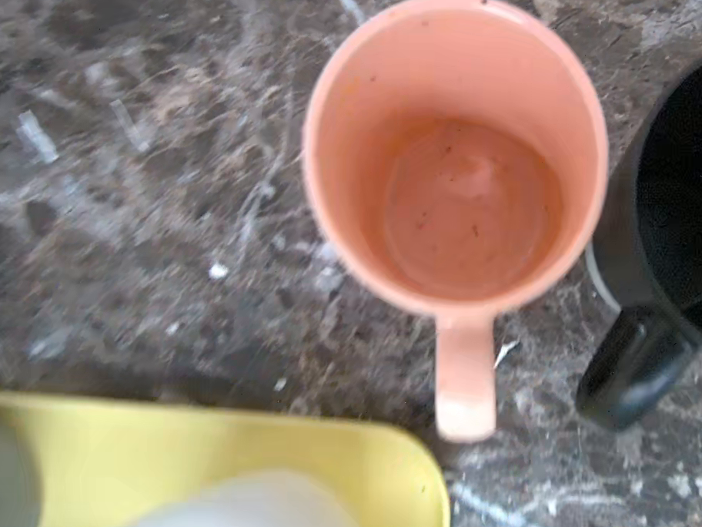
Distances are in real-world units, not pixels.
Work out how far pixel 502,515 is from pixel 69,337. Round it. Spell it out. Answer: Eight inches.
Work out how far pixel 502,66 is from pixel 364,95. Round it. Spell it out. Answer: Two inches.
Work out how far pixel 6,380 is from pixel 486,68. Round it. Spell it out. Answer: Ten inches.
